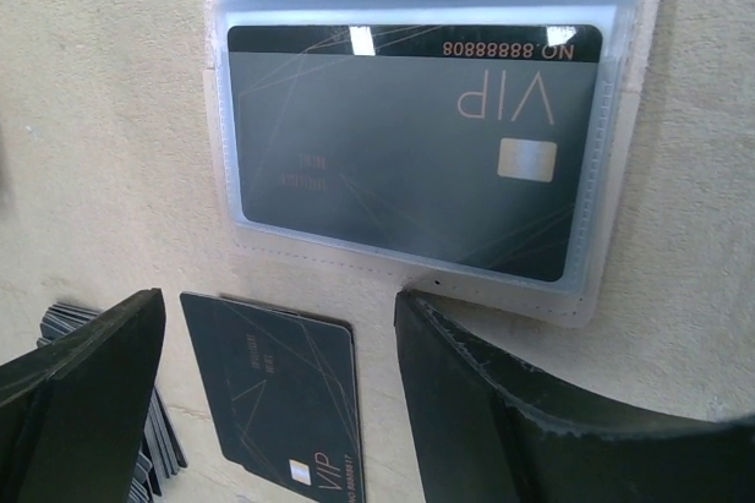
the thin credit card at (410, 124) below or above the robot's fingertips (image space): above
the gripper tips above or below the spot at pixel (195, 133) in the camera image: below
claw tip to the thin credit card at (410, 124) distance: 0.062 m
